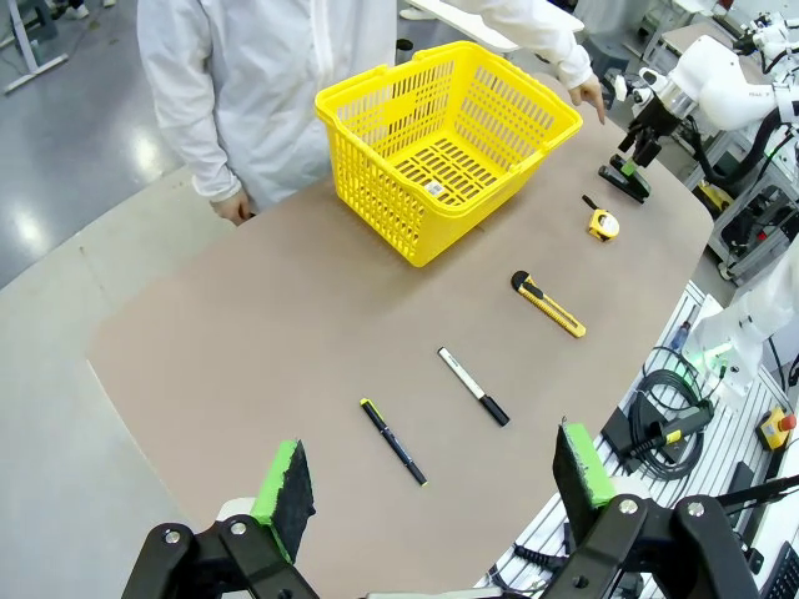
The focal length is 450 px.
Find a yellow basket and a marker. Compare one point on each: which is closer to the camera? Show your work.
Yellow basket: at (442, 134), depth ≈ 81.2 cm
Marker: at (481, 396), depth ≈ 59.4 cm
Depths: 59.4 < 81.2
Closer: marker
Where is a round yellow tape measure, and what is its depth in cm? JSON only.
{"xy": [603, 225], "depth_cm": 76.7}
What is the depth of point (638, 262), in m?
0.774
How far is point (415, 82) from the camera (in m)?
0.660
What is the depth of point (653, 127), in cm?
71.5
